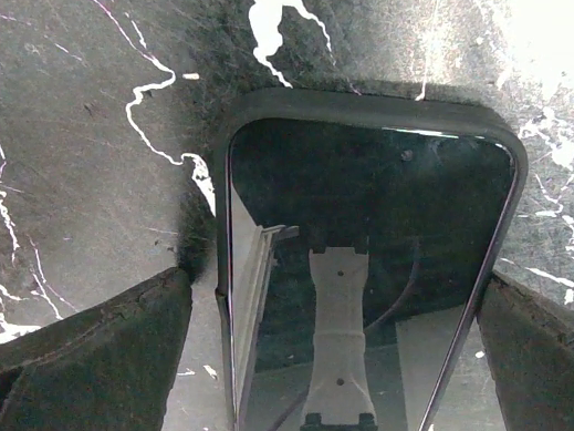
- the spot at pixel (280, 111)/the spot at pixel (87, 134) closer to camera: the spot at pixel (280, 111)
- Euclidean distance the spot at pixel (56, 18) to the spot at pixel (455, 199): 0.10 meters
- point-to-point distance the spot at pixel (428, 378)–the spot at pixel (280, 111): 0.10 meters
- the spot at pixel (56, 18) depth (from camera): 0.11 meters
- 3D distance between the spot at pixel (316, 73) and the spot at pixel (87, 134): 0.06 meters
